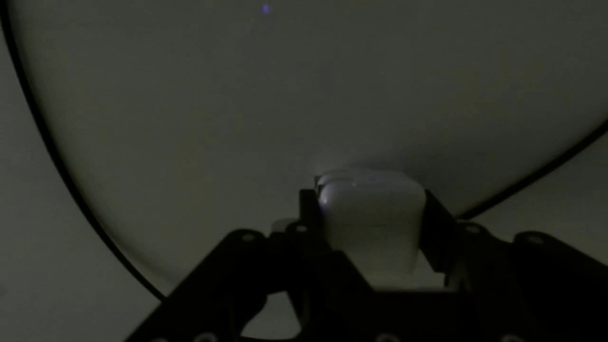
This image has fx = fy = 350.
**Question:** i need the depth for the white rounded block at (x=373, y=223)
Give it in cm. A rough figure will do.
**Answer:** 15 cm

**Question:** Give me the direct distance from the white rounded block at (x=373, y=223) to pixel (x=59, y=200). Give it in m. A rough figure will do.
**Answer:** 0.17 m

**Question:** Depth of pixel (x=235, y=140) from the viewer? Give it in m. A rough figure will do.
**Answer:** 0.18 m

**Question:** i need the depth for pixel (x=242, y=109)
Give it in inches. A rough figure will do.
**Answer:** 7 in

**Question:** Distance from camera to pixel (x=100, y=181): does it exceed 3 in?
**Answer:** yes

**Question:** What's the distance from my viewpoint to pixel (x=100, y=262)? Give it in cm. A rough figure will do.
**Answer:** 21 cm

